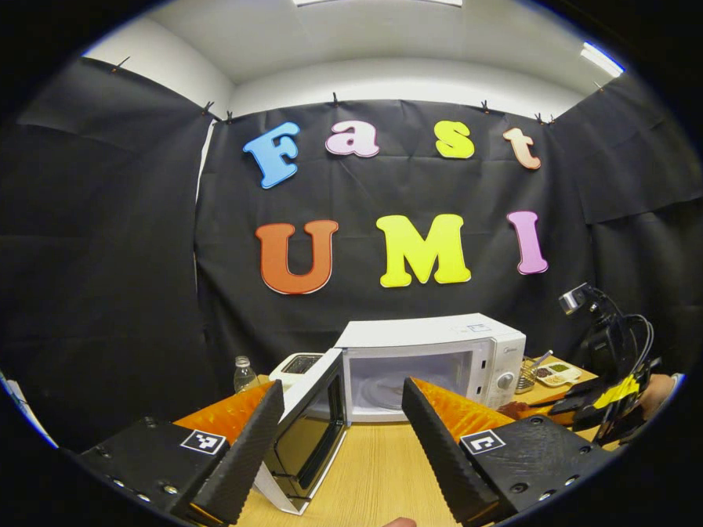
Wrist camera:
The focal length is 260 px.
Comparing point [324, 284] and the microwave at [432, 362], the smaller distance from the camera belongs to the microwave at [432, 362].
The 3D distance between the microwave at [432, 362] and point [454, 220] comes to 587 mm.
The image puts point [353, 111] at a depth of 940 mm.
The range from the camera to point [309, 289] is 850 mm.
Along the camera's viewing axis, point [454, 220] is 869 mm out.
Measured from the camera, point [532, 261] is 789 mm away.
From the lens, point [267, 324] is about 827 mm away.
